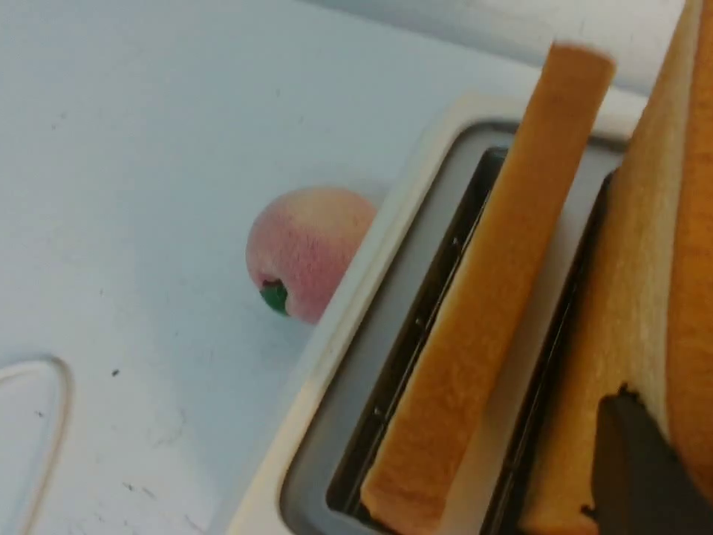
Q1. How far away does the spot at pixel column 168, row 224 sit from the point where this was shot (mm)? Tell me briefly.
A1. The range from the camera to the spot at pixel column 168, row 224 is 493 mm.

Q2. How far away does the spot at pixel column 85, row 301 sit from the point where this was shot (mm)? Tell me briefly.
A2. The range from the camera to the spot at pixel column 85, row 301 is 470 mm.

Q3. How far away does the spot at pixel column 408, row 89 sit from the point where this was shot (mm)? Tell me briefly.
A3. The range from the camera to the spot at pixel column 408, row 89 is 515 mm.

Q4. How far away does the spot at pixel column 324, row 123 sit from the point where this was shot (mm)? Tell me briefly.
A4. The range from the camera to the spot at pixel column 324, row 123 is 515 mm.

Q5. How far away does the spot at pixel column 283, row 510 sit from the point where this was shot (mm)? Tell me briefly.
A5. The range from the camera to the spot at pixel column 283, row 510 is 191 mm.

